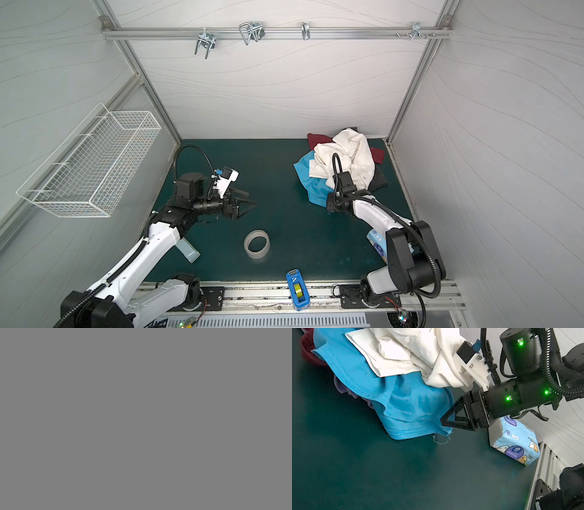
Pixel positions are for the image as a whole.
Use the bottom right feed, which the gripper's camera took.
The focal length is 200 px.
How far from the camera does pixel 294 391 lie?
36.0 centimetres

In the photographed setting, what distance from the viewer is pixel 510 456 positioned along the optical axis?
57.0 centimetres

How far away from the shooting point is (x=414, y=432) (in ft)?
1.36

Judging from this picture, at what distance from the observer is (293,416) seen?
0.33 m

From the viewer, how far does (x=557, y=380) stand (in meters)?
0.30

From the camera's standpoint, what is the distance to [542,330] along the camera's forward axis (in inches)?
11.01

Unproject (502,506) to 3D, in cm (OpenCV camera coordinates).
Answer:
(15.1, 19.1, 45.0)

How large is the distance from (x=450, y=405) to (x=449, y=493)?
0.17m

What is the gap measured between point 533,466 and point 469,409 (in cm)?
40.2

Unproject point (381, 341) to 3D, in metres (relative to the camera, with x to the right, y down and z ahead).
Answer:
(-0.095, -0.122, 0.375)

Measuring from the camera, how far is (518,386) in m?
0.33

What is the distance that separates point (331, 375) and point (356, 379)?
0.11m

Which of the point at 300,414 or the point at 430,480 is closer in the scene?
the point at 300,414

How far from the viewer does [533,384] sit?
1.041ft

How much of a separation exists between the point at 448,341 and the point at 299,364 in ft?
0.90

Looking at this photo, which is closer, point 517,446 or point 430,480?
point 430,480

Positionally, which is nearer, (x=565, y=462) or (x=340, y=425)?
(x=340, y=425)
